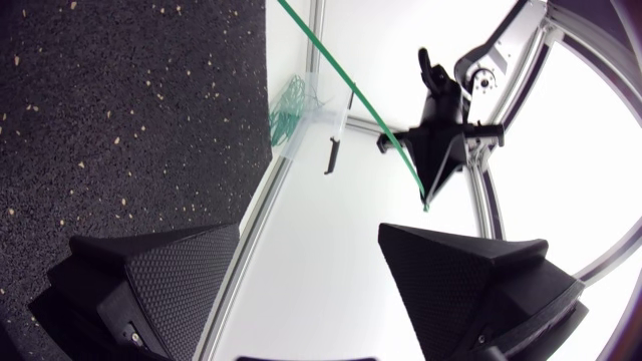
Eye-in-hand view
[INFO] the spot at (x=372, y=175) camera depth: 770 mm
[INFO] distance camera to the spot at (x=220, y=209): 376 mm
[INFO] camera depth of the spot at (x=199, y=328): 62 mm
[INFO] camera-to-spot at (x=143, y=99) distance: 160 mm
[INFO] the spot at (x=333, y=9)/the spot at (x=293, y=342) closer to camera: The spot at (x=293, y=342)
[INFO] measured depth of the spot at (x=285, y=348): 417 mm
